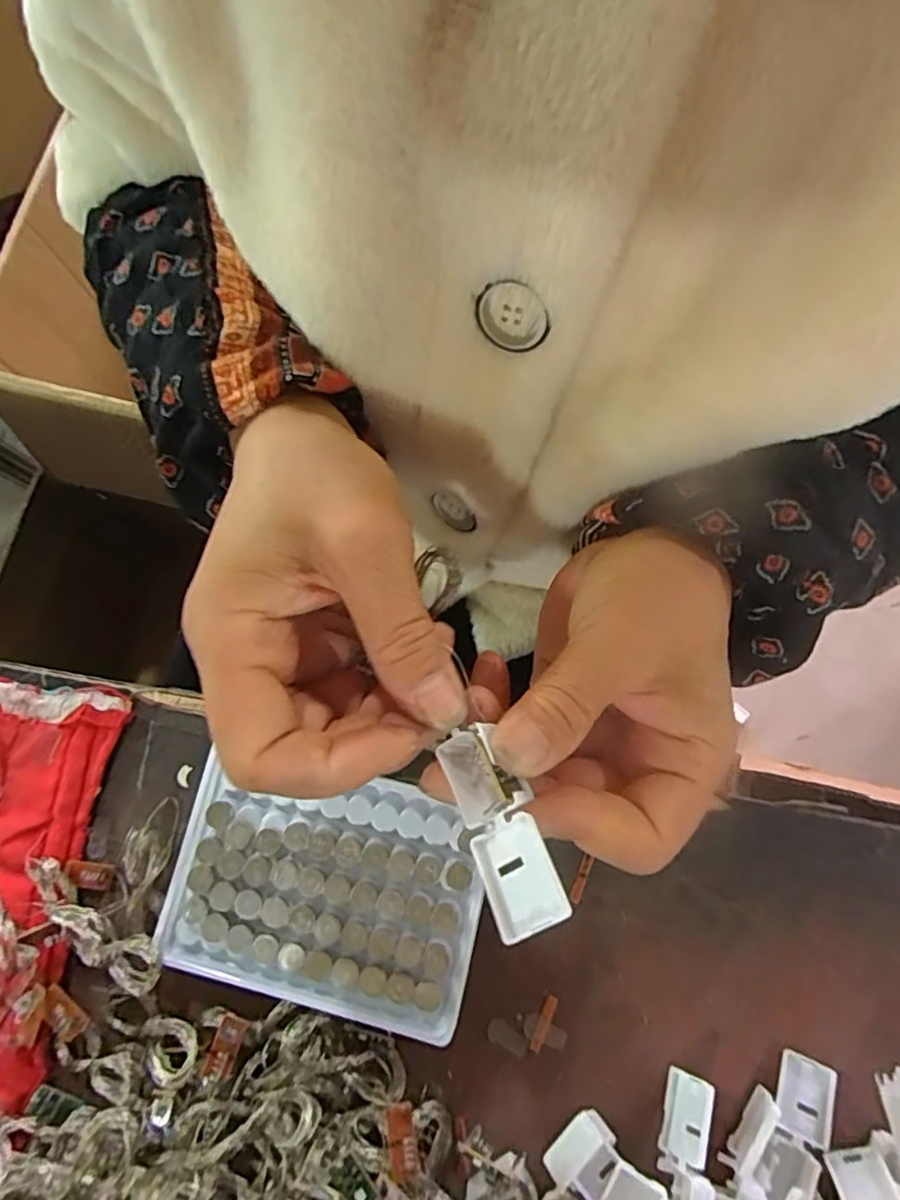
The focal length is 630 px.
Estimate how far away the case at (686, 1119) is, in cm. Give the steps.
Edges: (693, 1075), (680, 1166)
True size ≈ 3.6 cm
Apparent size = √((693 − 680)² + (1166 − 1075)²) = 92 px
Depth = focal length × true size ÷ apparent size = 630 × 3.6 ÷ 92 = 24.7 cm
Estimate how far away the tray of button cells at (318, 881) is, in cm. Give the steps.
Edges: (180, 845), (477, 933)
True size ≈ 13.3 cm
Apparent size = √((477 − 180)² + (933 − 845)²) = 310 px
Depth = focal length × true size ÷ apparent size = 630 × 13.3 ÷ 310 = 27.0 cm
